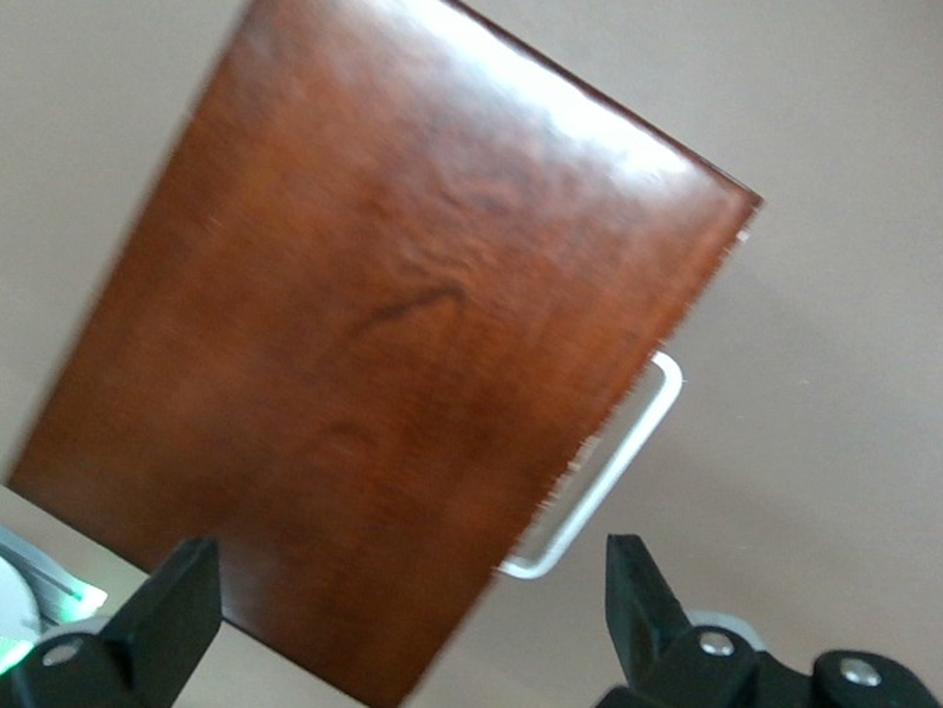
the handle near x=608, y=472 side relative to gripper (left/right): Right
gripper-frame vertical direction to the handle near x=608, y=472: Down
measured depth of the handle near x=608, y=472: 21.3 inches
